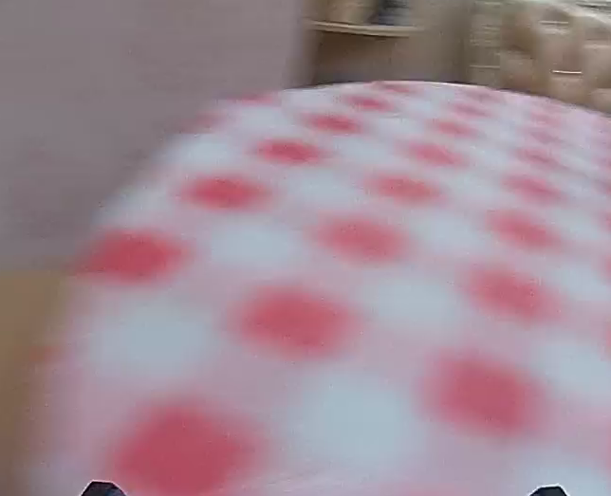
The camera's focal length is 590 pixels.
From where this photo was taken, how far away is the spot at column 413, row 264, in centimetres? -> about 40.1cm
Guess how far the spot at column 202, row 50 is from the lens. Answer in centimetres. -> about 106.2cm
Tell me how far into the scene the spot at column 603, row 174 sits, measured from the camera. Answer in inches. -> about 26.8in
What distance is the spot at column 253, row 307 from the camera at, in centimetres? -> about 33.2cm
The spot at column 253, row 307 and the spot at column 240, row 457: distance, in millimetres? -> about 110mm
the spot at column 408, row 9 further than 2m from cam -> no
